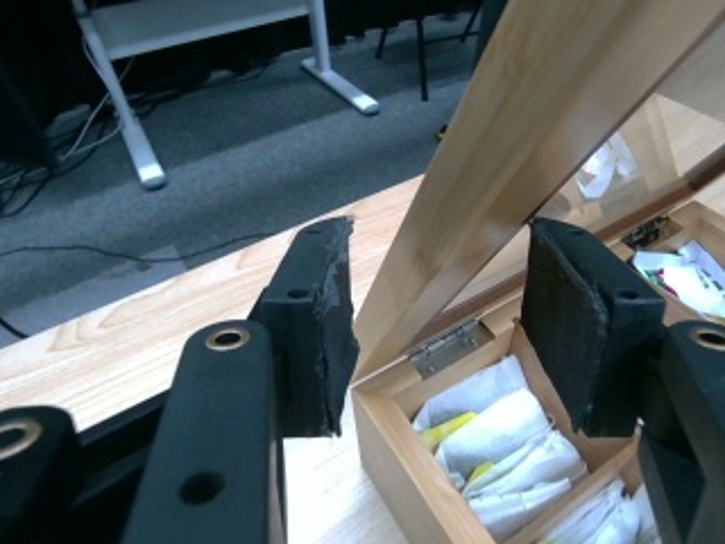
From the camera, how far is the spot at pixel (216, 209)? ~5 ft
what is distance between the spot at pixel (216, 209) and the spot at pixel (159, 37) ~2 ft
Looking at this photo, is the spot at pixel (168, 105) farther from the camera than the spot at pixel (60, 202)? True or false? True
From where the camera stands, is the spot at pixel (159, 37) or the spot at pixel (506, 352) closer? The spot at pixel (506, 352)
